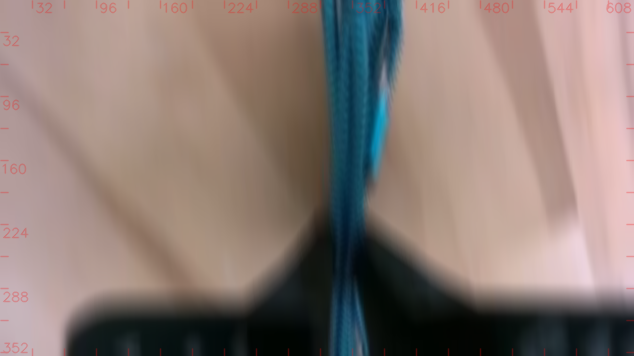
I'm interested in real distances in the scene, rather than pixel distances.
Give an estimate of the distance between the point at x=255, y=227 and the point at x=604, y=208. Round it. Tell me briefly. Estimated: 14cm.
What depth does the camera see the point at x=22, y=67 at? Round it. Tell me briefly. 8cm from the camera.
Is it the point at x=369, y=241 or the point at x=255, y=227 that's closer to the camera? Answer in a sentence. The point at x=369, y=241 is closest.
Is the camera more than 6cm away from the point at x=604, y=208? Yes.
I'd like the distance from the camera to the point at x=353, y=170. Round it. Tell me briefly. 9cm.
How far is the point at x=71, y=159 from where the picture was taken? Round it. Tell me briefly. Approximately 9cm.
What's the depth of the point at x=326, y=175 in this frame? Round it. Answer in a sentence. That's 11cm.
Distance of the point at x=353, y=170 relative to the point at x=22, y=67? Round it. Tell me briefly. Roughly 9cm.
